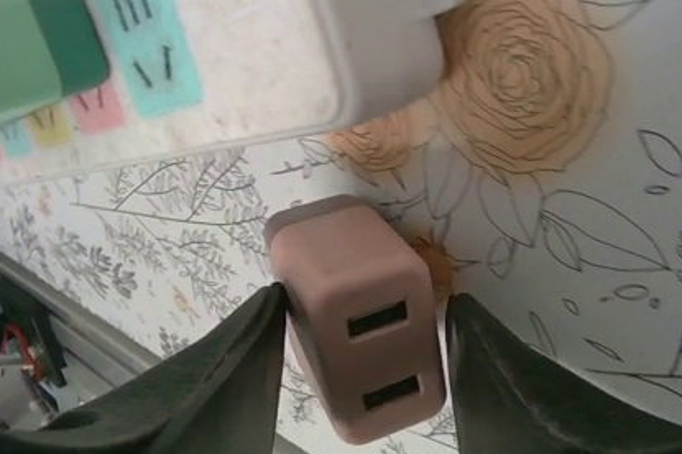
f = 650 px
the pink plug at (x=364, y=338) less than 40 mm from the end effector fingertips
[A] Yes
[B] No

A

